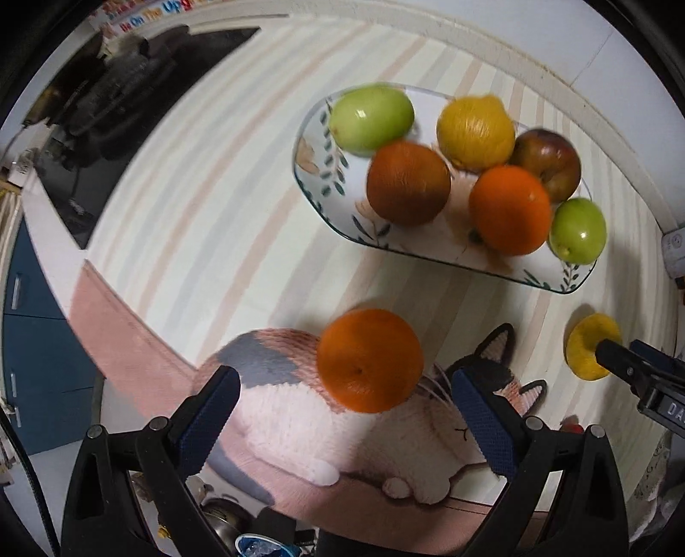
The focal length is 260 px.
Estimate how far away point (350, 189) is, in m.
0.18
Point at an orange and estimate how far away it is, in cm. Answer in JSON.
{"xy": [369, 356], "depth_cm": 13.1}
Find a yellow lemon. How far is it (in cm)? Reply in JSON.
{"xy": [476, 134], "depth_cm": 13.5}
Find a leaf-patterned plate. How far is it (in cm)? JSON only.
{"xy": [332, 177], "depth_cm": 18.1}
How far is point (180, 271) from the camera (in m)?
0.19
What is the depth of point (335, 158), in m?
0.18
